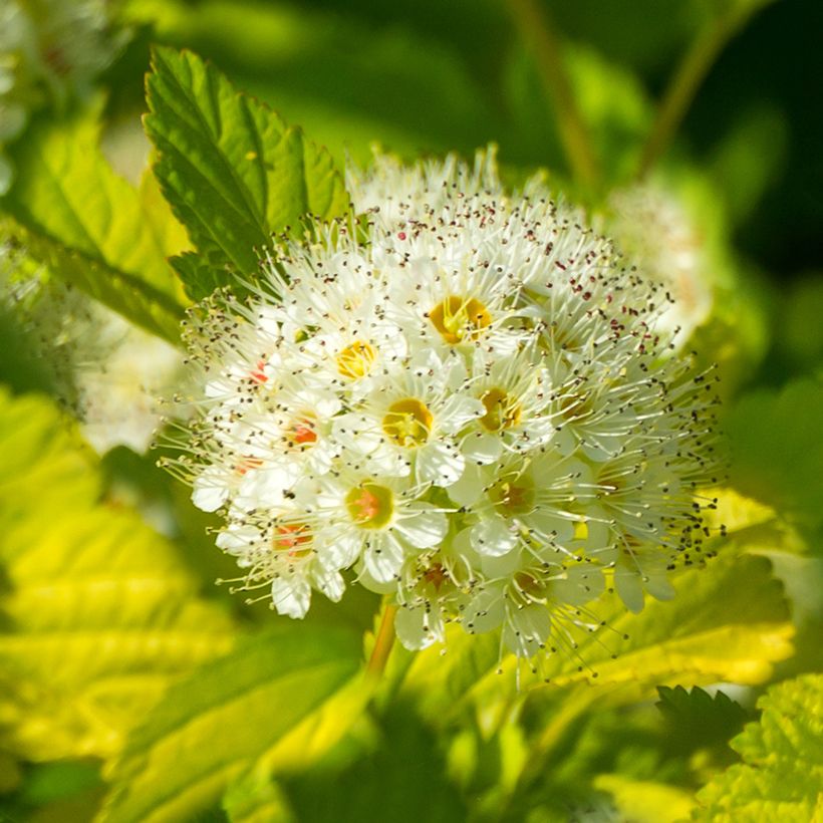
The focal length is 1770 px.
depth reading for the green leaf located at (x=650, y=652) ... 15.9cm.
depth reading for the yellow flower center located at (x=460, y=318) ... 15.0cm.
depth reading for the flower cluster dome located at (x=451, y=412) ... 14.5cm.
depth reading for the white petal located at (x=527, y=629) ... 15.0cm.
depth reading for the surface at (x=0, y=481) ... 17.6cm.
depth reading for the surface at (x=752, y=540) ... 16.8cm.
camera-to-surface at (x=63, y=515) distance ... 17.5cm.
